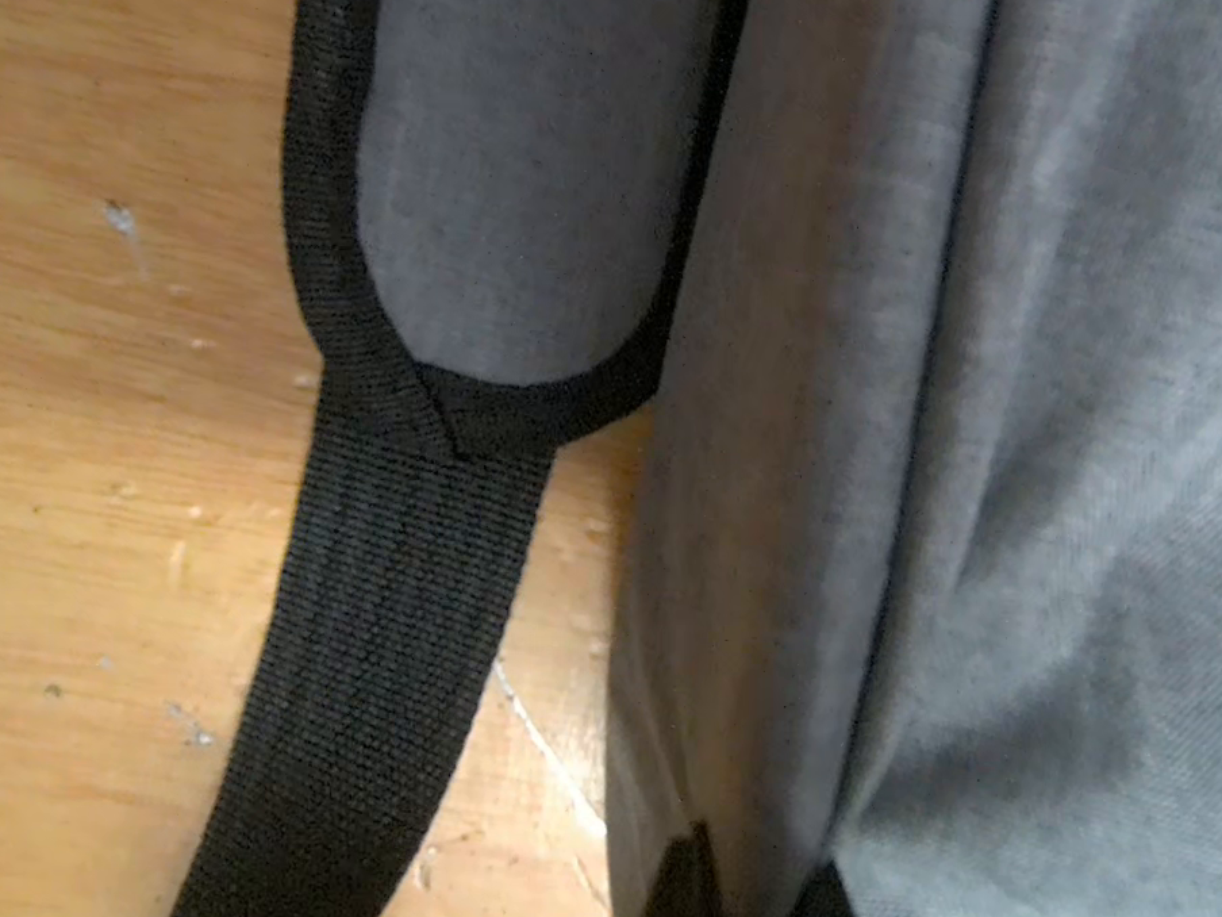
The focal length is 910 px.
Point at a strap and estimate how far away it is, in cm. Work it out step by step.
Pixel: (404, 560)
Endpoints: (224, 781), (420, 840)
Span in pixels = sqrt((420 - 224)^2 + (840 - 781)^2) = 205 px
Actual span: about 3.1 cm
Distance = focal length * actual span / span in pixels = 910 * 3.1 / 205 = 13.8 cm
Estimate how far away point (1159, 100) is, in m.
0.078
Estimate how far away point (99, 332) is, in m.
0.127
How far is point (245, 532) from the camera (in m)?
0.133
